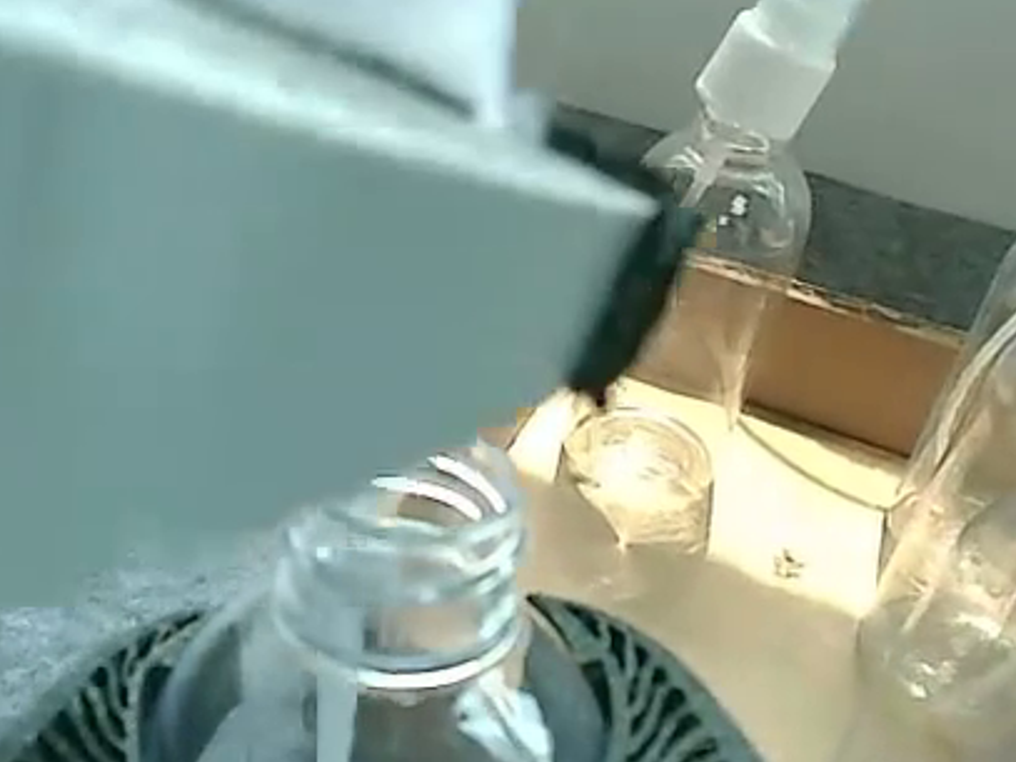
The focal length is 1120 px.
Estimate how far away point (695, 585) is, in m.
0.271
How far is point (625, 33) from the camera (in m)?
0.428
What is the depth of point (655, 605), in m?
0.265
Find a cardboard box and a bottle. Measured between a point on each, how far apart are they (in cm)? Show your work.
Cardboard box: at (760, 618), depth ≈ 26.5 cm
Bottle: at (410, 705), depth ≈ 10.0 cm
Difference in the image plane ≈ 8.3 cm
Depth difference = 26.5 - 10.0 = 16.5 cm
Straight-line distance = √(difference in the image plane² + depth difference²) = √(8.3² + 16.5²) = 18.5 cm
